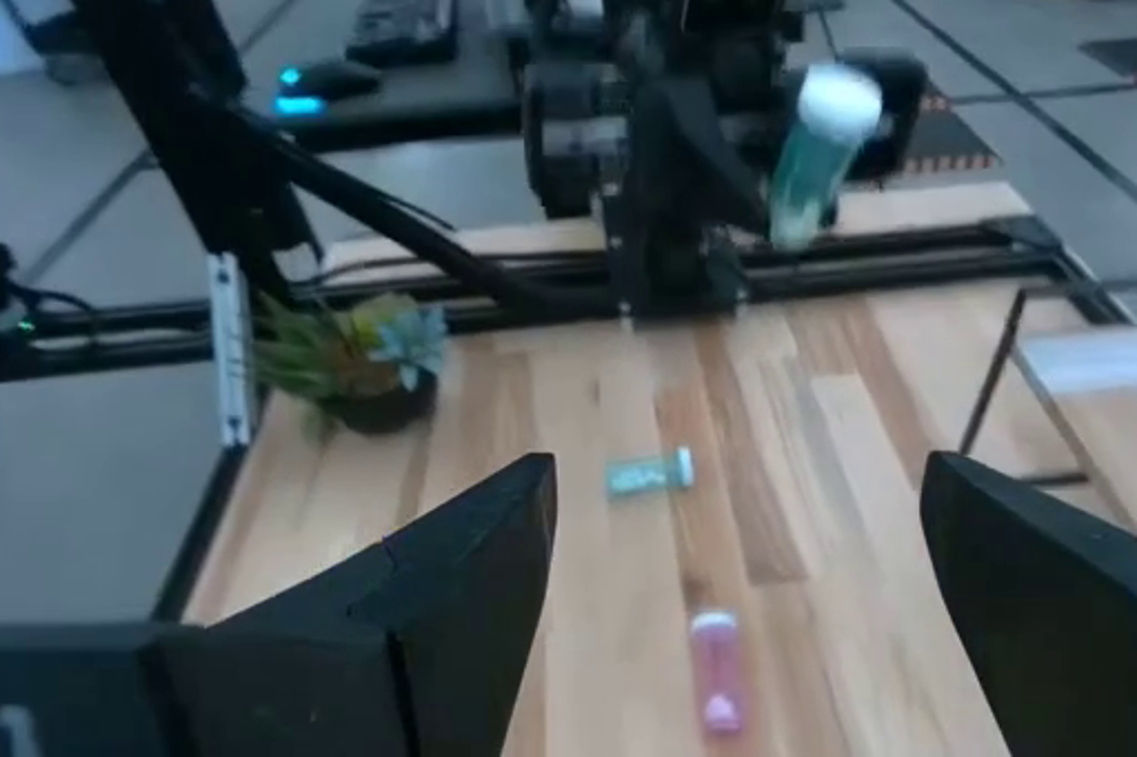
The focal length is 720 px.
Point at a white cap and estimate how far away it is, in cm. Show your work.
Position in the image: (840, 94)
Edge pixels: (803, 89), (880, 118)
Size in the image = sqrt((880 - 803)**2 + (118 - 89)**2) = 82 px
Real size ~ 2.6 cm
Distance = focal length * real size / size in the image = 720 * 2.6 / 82 = 22.8 cm
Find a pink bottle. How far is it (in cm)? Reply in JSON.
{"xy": [713, 624], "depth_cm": 42.1}
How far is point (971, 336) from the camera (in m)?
0.64
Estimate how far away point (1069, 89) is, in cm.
311.5
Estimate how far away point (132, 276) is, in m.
2.29
